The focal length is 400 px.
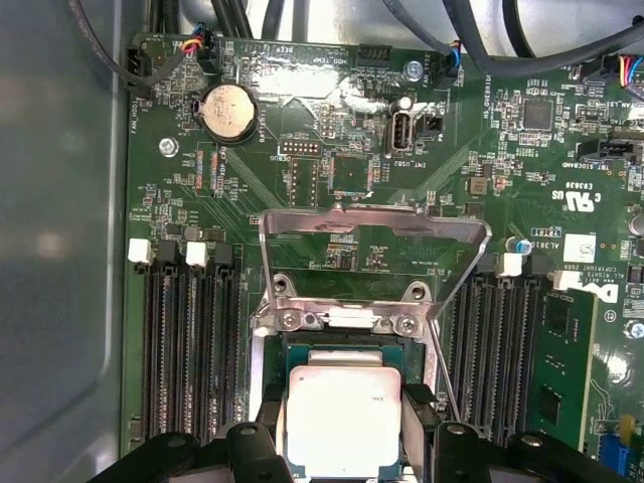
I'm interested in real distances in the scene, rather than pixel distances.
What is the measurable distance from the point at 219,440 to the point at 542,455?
0.083 meters

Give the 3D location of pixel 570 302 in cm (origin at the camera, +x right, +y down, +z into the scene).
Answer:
(9.1, 2.0, 14.3)

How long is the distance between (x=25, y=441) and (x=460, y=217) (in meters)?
0.165

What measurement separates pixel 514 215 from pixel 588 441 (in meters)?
0.103

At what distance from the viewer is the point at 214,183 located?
0.160 m

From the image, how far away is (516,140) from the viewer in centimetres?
16.2

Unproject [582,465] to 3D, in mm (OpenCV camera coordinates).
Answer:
(62, 51, 93)

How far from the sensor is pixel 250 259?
0.162 metres

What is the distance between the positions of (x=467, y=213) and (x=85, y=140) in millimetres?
145

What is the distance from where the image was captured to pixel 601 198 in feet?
0.538

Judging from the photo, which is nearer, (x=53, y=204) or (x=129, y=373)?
(x=53, y=204)

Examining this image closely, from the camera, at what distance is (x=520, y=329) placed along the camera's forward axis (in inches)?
6.37

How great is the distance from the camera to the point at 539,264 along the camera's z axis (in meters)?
0.147

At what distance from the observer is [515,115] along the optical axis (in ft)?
0.530

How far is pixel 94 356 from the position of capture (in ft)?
0.483

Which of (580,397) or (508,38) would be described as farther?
(508,38)

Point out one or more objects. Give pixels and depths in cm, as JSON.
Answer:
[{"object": "motherboard socket", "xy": [347, 320], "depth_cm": 15.6}, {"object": "cpu", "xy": [342, 417], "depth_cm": 15.1}]

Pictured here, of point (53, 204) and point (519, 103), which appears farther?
point (519, 103)
